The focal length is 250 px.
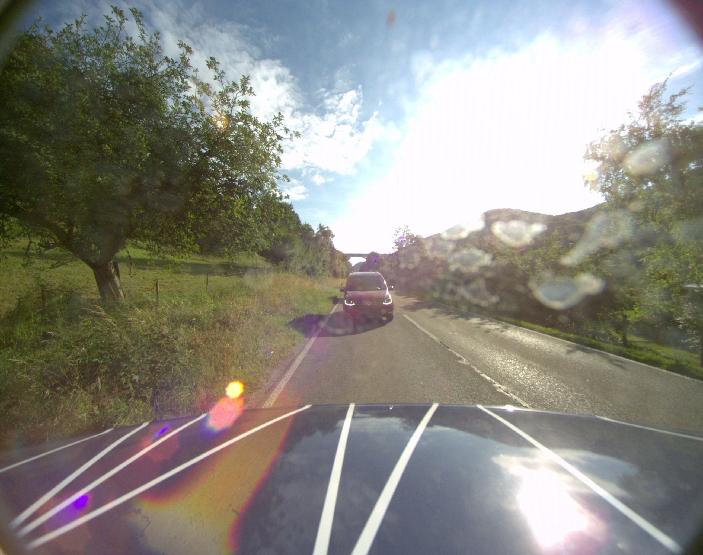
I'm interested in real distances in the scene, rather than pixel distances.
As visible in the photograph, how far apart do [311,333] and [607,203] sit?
14.3m

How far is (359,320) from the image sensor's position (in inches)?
314

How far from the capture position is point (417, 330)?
299 inches

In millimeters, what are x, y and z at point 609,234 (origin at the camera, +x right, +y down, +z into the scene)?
(10800, -1922, 10373)

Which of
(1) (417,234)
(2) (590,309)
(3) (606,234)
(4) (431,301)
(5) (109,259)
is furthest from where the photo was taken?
(1) (417,234)

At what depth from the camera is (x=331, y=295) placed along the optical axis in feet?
62.2

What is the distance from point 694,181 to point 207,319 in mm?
15056

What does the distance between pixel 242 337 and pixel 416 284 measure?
3190 cm

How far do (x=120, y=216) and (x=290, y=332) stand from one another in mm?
4544

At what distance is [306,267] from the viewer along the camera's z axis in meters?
28.8

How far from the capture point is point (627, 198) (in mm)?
11168

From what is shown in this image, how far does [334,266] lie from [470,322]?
51011 mm

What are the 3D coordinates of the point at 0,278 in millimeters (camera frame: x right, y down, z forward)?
(-13725, -72, 9603)

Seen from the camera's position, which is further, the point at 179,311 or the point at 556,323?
the point at 556,323

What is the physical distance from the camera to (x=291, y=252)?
22894 millimetres

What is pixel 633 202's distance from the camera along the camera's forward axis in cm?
966

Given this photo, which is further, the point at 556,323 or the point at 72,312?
the point at 556,323

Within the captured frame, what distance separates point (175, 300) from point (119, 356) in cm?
536

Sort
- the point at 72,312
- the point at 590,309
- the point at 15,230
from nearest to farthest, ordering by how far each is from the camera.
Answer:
1. the point at 72,312
2. the point at 15,230
3. the point at 590,309

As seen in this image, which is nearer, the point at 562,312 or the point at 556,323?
the point at 562,312

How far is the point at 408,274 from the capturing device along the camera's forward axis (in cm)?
3961

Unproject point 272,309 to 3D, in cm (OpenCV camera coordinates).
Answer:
(-316, 115, 977)

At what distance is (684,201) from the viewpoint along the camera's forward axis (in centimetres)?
891
